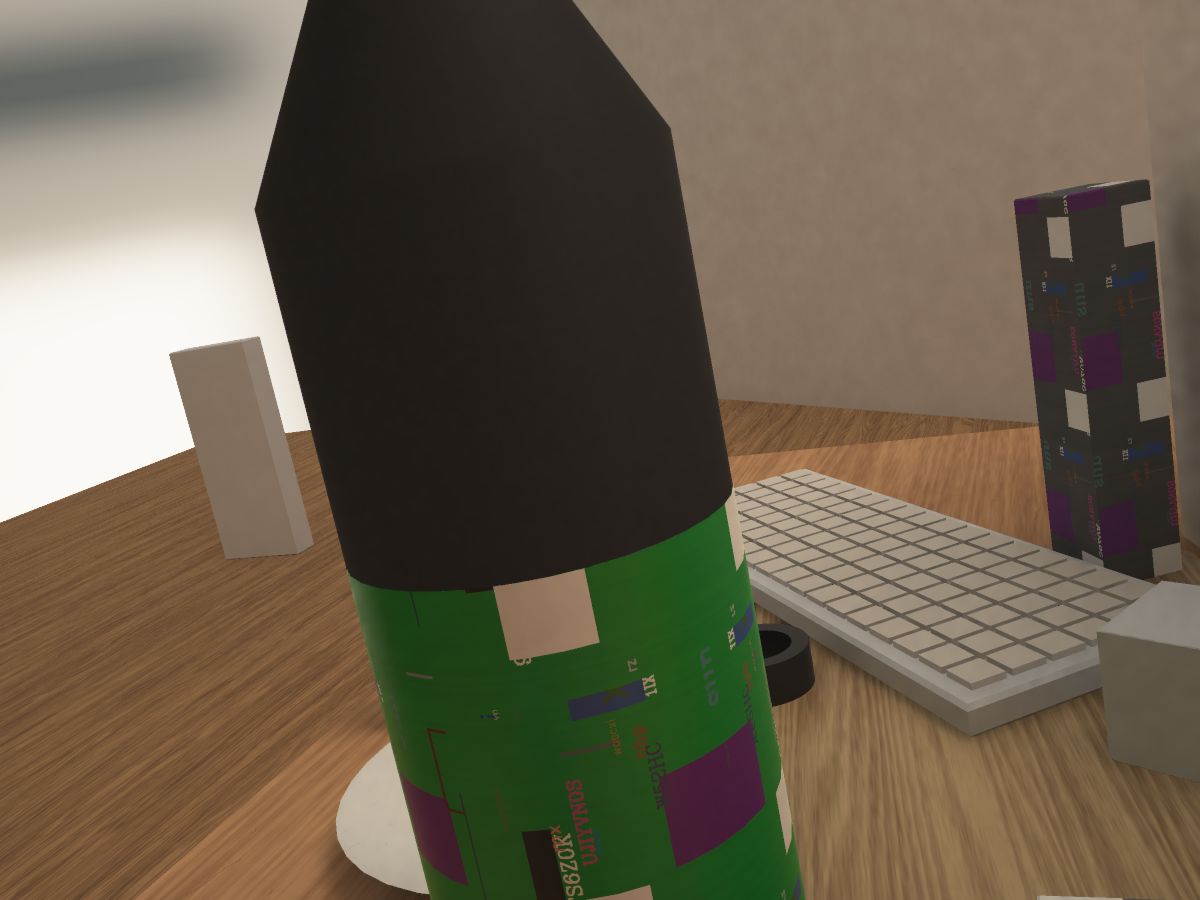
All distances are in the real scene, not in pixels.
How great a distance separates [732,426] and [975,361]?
3.128 ft

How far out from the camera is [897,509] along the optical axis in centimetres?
64.4

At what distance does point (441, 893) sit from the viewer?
0.241 m

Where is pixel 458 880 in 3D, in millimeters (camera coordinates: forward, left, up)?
(233, 30, -91)

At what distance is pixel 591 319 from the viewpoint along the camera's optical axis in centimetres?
20.2

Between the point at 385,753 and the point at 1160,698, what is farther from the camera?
the point at 385,753

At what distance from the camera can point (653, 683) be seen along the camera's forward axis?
0.216 m

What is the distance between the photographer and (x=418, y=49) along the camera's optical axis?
197mm

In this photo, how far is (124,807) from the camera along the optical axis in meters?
1.982

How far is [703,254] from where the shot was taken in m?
4.471

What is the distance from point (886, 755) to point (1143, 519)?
0.197 m

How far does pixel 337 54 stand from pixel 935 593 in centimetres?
39.8

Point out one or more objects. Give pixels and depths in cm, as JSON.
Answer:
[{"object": "box", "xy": [1100, 375], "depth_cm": 50.1}]

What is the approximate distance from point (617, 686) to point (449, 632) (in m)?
0.034

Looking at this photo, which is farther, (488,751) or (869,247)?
(869,247)

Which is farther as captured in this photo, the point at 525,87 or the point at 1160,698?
the point at 1160,698

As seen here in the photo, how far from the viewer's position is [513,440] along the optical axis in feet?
0.659

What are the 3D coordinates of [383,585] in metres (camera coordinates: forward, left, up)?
(0.219, 0.043, -0.027)
